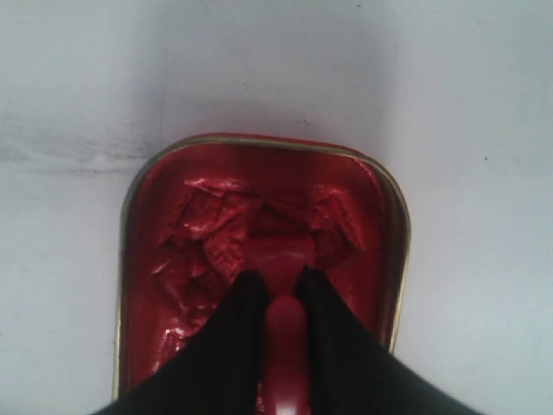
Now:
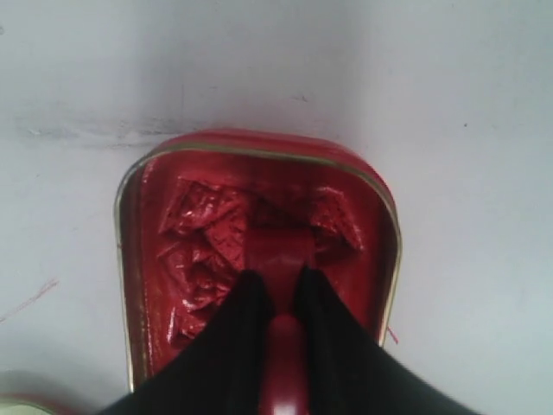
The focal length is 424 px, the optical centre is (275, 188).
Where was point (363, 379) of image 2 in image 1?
on the gripper
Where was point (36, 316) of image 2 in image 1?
out of view
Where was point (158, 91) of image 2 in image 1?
[132, 107]
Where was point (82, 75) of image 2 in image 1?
[37, 85]
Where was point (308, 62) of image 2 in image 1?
[312, 80]
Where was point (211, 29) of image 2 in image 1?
[198, 36]
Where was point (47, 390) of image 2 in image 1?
out of view
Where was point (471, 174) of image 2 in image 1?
[490, 211]
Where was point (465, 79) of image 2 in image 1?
[488, 105]
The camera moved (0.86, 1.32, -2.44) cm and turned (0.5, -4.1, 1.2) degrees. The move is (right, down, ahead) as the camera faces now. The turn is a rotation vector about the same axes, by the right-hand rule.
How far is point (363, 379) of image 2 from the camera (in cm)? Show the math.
Same point in image 1: it moves with the camera, so can't triangulate
Depth: about 6.8 cm
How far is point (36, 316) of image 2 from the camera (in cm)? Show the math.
Same point in image 1: out of view, so can't triangulate
Depth: about 17.2 cm
